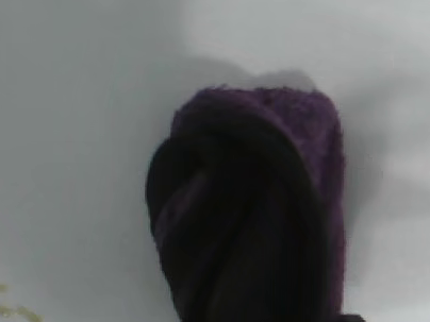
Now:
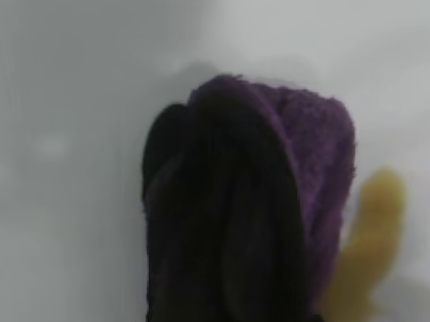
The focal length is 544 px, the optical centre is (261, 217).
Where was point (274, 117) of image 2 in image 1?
moved
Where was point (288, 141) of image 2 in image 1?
moved
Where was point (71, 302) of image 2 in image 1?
out of view
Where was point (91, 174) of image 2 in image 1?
out of view
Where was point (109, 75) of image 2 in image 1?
out of view
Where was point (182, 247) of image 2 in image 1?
moved
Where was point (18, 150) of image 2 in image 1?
out of view
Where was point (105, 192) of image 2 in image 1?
out of view
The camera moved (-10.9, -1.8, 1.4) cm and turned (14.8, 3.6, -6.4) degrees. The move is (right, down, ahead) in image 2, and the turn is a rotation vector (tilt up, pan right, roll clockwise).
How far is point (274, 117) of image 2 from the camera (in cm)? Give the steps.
In image 1: it moved, so can't triangulate
Depth by eye ~ 10.4 cm
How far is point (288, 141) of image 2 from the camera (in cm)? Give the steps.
In image 1: it moved, so can't triangulate
Depth by eye ~ 10.4 cm
